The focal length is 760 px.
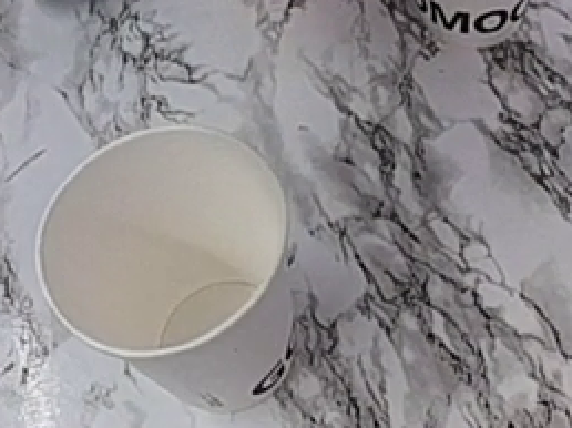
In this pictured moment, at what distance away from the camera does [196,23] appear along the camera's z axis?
17.89 inches

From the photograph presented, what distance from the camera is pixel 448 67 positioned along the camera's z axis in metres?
0.406

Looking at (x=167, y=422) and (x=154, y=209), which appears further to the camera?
(x=167, y=422)

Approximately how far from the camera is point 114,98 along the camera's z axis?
1.423 ft

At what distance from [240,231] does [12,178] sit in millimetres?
174

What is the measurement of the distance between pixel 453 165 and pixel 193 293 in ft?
0.466

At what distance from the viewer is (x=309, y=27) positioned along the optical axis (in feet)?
1.433

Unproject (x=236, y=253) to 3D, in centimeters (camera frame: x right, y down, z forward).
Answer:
(-2.2, 1.7, 33.2)

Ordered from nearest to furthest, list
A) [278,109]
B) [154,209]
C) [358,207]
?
1. [154,209]
2. [358,207]
3. [278,109]

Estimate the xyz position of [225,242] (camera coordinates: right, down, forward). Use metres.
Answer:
(-0.026, 0.012, 0.324)

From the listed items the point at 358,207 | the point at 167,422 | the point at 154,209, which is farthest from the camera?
the point at 358,207

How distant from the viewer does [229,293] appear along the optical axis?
13.93 inches

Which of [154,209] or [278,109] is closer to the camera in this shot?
[154,209]

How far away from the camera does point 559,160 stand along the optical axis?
1.201 ft

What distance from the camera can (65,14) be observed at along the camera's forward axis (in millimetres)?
480

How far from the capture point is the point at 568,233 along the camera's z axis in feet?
1.135

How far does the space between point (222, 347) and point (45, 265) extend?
66 millimetres

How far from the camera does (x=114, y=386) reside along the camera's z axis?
13.49 inches

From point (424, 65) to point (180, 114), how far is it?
13.7 cm

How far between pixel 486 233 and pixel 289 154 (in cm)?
10.9

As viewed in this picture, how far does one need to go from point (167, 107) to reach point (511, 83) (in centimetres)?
19.0

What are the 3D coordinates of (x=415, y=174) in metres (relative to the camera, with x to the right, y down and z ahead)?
(0.064, -0.020, 0.376)
